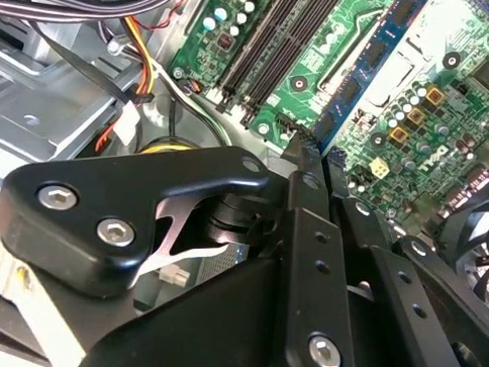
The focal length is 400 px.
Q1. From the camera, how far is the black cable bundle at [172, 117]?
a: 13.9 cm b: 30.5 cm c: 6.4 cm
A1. b

